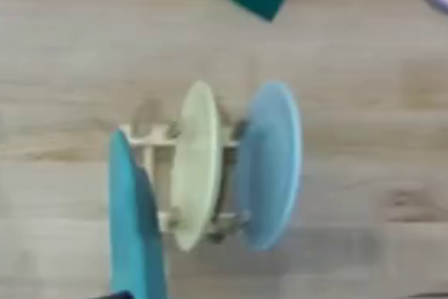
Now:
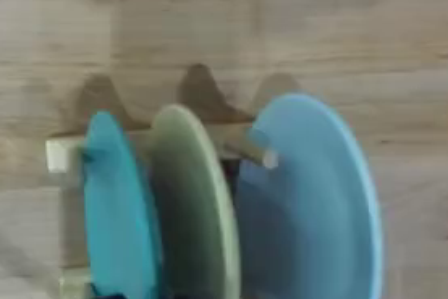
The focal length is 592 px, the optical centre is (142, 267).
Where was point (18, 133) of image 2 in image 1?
[105, 128]
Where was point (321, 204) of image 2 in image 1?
[278, 129]
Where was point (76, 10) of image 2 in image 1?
[147, 63]
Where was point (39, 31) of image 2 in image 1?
[125, 73]
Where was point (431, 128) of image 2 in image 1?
[369, 145]
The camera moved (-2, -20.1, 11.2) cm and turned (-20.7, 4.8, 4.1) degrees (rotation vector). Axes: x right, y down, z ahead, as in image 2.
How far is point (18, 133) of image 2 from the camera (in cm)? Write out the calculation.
Match in image 1: (105, 128)
Lens distortion: small
Corrected for the turn = (105, 128) rotated by (20.7, -4.8, -4.1) degrees = (23, -128)
Parallax in y = -128 - 133 = -261 px
Pixels from centre = -128 - 267 = -395 px
Depth = (focal length * move down - pixels from centre * move ahead) / parallax = (592 * (-20.1) - (-395) * 11.2) / (-261) = (-11899.2 - (-4424)) / (-261) = -7475.2 / (-261) = 28.6 cm
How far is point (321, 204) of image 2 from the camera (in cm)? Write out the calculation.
Match in image 1: (278, 129)
Lens distortion: small
Corrected for the turn = (278, 129) rotated by (20.7, -4.8, -4.1) degrees = (225, -135)
Parallax in y = -135 - 204 = -339 px
Pixels from centre = -135 - 267 = -402 px
Depth = (focal length * move down - pixels from centre * move ahead) / parallax = (592 * (-20.1) - (-402) * 11.2) / (-339) = (-11899.2 - (-4502.4)) / (-339) = -7396.8 / (-339) = 21.8 cm
